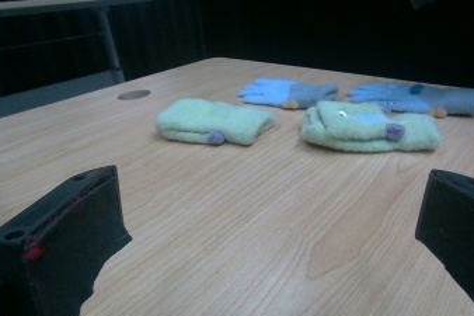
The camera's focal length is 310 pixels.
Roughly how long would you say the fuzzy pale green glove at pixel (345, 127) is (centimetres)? 11.5 cm.
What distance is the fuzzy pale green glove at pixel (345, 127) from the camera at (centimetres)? 25.6 cm.
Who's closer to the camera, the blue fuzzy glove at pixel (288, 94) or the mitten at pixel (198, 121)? The mitten.
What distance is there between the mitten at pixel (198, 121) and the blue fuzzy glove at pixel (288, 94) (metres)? 0.136 m.
